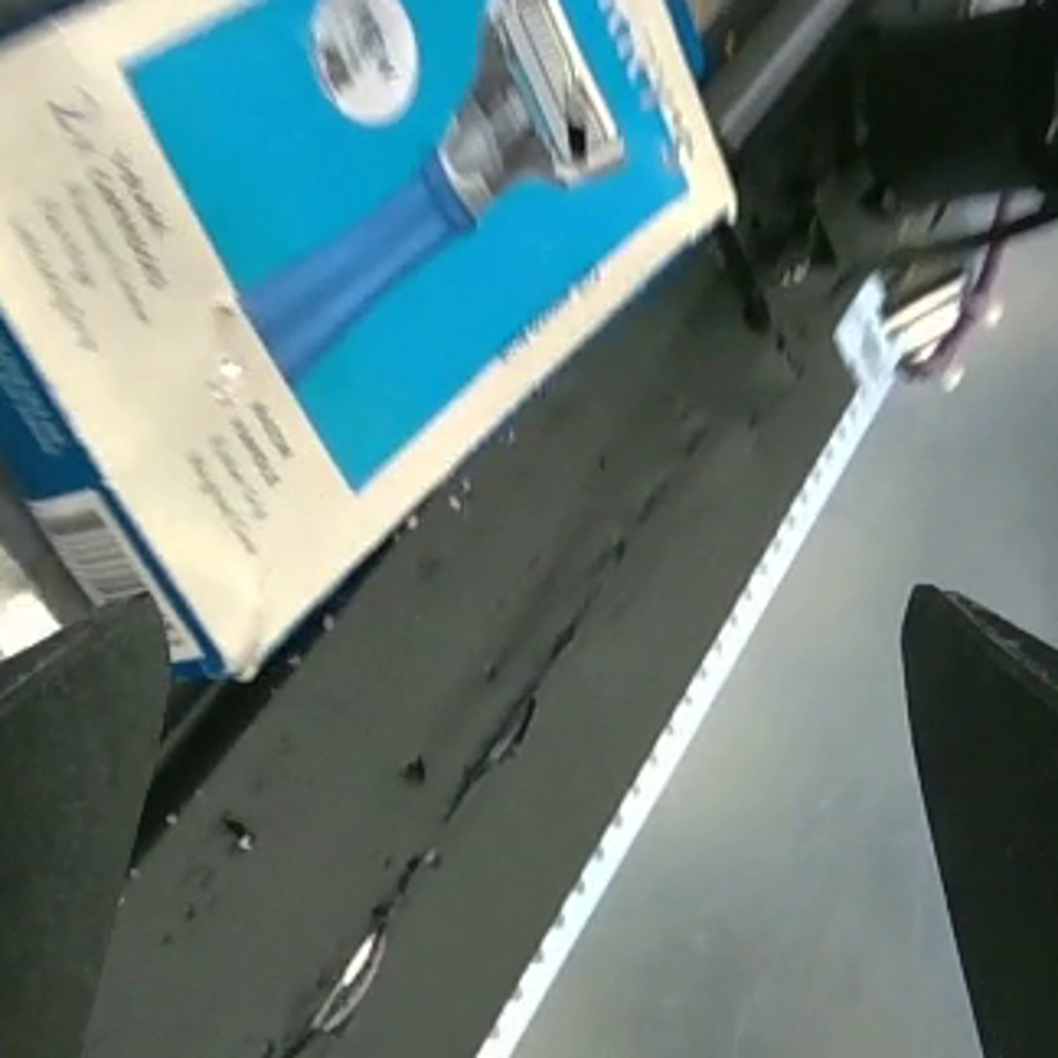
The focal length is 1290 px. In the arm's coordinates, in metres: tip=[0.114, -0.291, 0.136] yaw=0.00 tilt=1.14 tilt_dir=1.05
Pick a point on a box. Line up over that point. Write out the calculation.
Box: pixel (243, 233)
Going straight down, the gripper lands at: (33, 584)
Gap right in the image: about 0.024 m
Gap up in the image: about 0.064 m
Image right, in the arm's axes = (cos(yaw), sin(yaw)) = (cos(0.00), sin(0.00)) = (1.000, 0.000)
Image up, in the arm's axes = (-sin(yaw), cos(yaw)) = (0.000, 1.000)
Move = gap right * image right + gap up * image up = 0.024 * (1.000, 0.000) + 0.064 * (0.000, 1.000) = (0.024, 0.064) m
Goal = tip + move = (0.114, -0.291) + (0.024, 0.064) = (0.138, -0.227) m
Distance to move = sqrt(0.024^2 + 0.064^2) = 0.068 m
Lined up before the move (within 0.02 m)? 0.068 >= 0.02, so no
